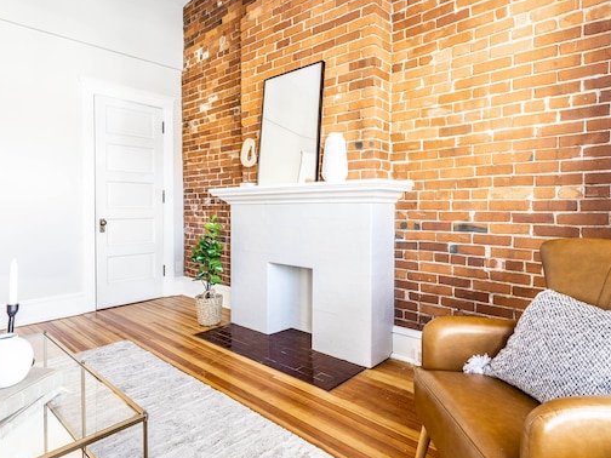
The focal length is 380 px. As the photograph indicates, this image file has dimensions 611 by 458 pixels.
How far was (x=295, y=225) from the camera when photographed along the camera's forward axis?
114 inches

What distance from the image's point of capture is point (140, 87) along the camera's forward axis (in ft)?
13.6

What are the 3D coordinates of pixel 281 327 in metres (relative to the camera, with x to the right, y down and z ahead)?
(-0.20, 0.84, 3.24)

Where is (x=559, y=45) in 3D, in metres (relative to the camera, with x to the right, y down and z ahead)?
(1.35, -0.97, 2.02)

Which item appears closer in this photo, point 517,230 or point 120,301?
point 517,230

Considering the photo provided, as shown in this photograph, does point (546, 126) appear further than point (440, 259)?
No

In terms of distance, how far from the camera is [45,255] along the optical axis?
3.56 metres

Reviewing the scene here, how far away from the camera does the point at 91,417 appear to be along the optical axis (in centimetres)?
135

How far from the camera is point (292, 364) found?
2581mm

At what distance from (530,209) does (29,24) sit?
4.31 m

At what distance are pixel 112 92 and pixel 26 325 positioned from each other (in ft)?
7.89

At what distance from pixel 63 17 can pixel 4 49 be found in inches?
24.6

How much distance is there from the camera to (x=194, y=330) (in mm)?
3276

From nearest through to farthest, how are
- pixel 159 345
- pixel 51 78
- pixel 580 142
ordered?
pixel 580 142 < pixel 159 345 < pixel 51 78

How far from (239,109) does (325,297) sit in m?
2.17

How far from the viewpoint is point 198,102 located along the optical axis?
14.1 ft

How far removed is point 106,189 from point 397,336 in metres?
3.20

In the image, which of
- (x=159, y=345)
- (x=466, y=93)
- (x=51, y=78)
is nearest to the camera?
(x=466, y=93)

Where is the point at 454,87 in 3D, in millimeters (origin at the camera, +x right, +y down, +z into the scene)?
(934, -890, 2394)

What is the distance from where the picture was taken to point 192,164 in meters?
4.42

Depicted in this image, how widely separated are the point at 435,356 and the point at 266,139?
2330 mm

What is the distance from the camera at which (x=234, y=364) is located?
8.50 ft
